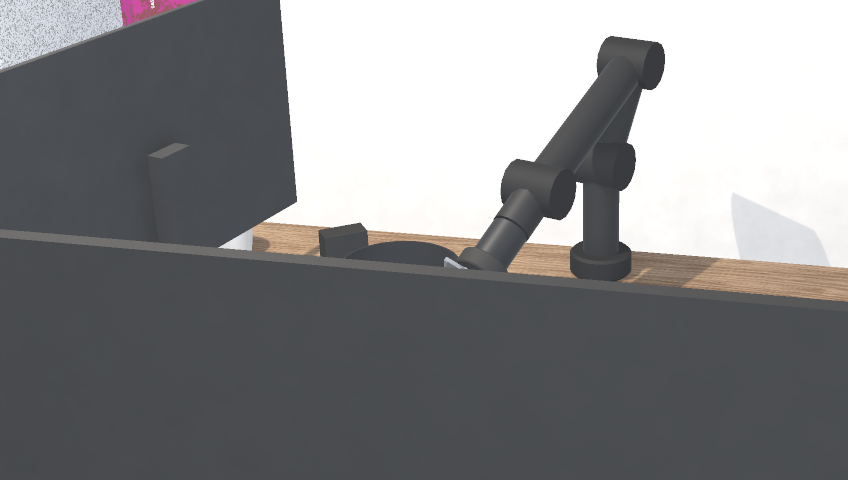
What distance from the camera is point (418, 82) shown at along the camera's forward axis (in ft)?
7.783

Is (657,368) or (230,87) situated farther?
(230,87)

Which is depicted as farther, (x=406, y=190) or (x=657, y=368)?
(x=406, y=190)

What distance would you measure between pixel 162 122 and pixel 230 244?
1.208 ft

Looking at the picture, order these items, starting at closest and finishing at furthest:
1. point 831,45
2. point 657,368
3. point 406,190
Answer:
point 657,368
point 831,45
point 406,190

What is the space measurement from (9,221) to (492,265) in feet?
1.921

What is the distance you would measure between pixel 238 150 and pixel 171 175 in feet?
0.572

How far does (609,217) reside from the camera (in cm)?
201.4

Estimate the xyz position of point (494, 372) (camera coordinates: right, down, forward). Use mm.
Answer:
(68, 127, 1334)

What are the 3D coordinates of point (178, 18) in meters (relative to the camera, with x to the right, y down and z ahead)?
(-0.319, -0.287, 1.805)

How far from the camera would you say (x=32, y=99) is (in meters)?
1.611

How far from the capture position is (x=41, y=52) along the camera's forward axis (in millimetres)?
3194

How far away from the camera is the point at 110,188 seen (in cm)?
174.9

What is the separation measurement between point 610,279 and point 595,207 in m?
0.110

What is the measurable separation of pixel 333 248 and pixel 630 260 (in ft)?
1.434

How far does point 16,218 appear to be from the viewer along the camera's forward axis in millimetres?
1621

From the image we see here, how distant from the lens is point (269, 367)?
140.9cm

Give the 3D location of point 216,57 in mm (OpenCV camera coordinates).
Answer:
(-281, -247, 1884)

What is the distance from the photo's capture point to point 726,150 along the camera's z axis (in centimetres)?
226.2

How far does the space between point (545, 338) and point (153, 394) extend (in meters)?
0.437

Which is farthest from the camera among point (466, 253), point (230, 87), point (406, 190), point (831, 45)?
point (406, 190)

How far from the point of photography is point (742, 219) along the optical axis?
2300mm
